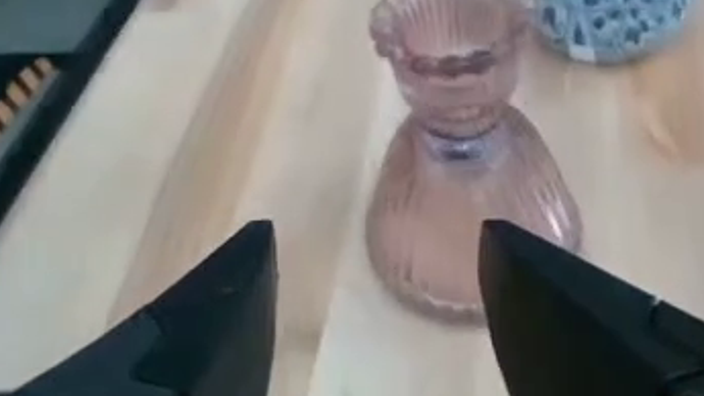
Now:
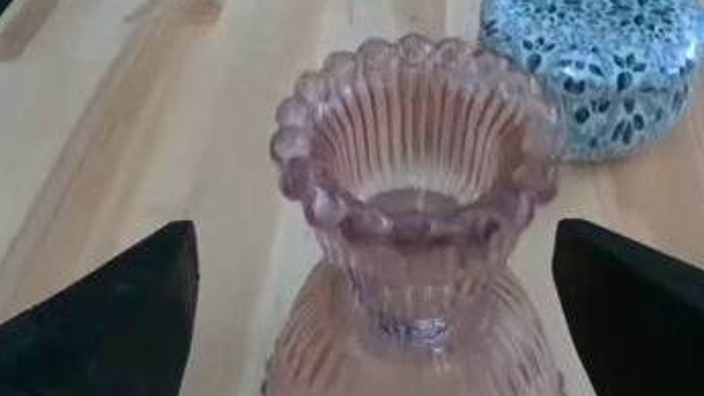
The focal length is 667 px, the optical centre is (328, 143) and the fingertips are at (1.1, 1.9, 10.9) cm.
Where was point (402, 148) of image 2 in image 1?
[449, 31]
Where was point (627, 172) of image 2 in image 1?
[643, 67]
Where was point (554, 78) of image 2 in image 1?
out of view
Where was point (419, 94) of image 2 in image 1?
[457, 2]
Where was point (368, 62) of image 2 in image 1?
out of view
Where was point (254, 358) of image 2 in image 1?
[359, 211]
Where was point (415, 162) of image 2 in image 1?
[457, 39]
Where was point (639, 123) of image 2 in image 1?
[644, 27]
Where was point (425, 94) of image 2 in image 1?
[461, 1]
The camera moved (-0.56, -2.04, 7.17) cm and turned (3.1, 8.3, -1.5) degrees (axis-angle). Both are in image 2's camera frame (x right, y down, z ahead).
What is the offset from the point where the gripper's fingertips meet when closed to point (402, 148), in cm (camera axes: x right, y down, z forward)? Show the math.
Same point in image 1: (449, 31)
Lens distortion: small
Without the rotation = (449, 31) rotated by (-3.1, -8.3, 1.5) degrees = (353, 71)
Disparity in y = 71 − 148 = -77 px
Pixels from centre = 71 − 143 = -72 px
Depth = (focal length × move down − pixels from centre × move ahead) / disparity = (667 × (-2.04) − (-72) × 7.17) / (-77) = (-1360.68 − (-516.24)) / (-77) = -844.44 / (-77) = 11.0 cm
Right of the camera = (x − centre x) × depth / focal length = (402 − 328) × 11.0 / 667 = 1.2 cm
Down from the camera = (y − centre y) × depth / focal length = (148 − 143) × 11.0 / 667 = 0.1 cm
From the fingertips = (right, down, depth) − fingertips = (1.2, 0.1, 11.0) − (1.1, 1.9, 10.9) = (0.1, -1.8, 0.1) cm
Is that point where the fingertips would close? maybe
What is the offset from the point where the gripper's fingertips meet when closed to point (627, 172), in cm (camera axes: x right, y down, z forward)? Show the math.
Same point in image 1: (643, 67)
Lens distortion: small
Without the rotation = (643, 67) rotated by (-3.1, -8.3, 1.5) degrees = (532, 113)
Disparity in x = 532 − 627 = -95 px
Pixels from centre = 532 − 328 = 204 px
Depth = (focal length × move right − pixels from centre × move ahead) / disparity = (667 × (-0.56) − 204 × 7.17) / (-95) = (-373.52 − 1462.68) / (-95) = -1836.2 / (-95) = 19.3 cm
Right of the camera = (x − centre x) × depth / focal length = (627 − 328) × 19.3 / 667 = 8.7 cm
Down from the camera = (y − centre y) × depth / focal length = (172 − 143) × 19.3 / 667 = 0.8 cm
From the fingertips = (right, down, depth) − fingertips = (8.7, 0.8, 19.3) − (1.1, 1.9, 10.9) = (7.6, -1.1, 8.4) cm
Is that point where the fingertips would close? no
